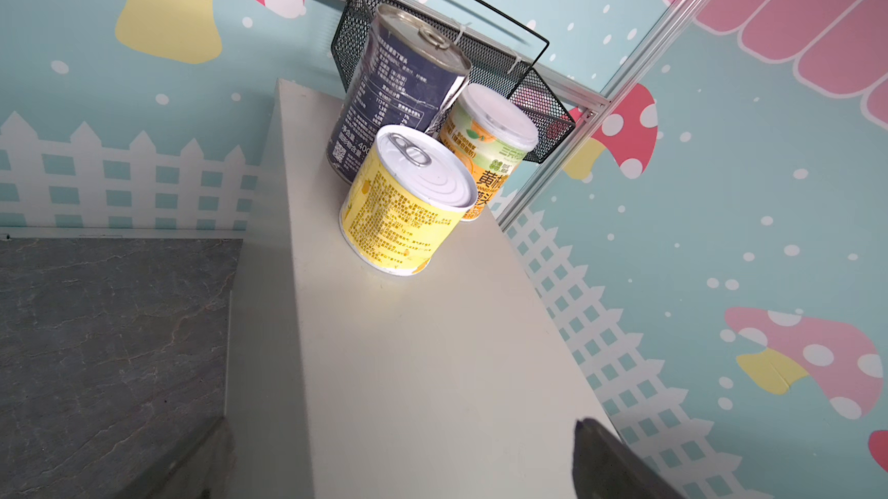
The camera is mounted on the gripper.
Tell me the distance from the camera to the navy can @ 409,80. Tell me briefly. Roughly 9 in from the viewpoint.
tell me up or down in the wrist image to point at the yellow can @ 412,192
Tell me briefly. Up, in the camera frame.
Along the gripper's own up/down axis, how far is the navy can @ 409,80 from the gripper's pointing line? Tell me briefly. Jog 3 in up.
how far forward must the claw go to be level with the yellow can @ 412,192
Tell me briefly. Something like 5 in.
